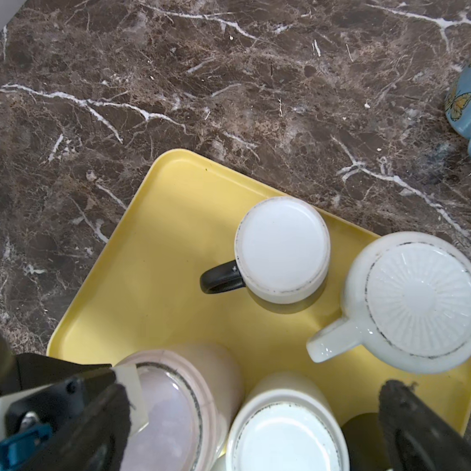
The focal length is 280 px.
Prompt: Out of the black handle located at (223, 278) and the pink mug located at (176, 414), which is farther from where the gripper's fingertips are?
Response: black handle

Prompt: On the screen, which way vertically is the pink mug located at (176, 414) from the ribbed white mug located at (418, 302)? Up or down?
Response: down

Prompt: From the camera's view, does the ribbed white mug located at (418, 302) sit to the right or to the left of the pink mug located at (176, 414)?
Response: right

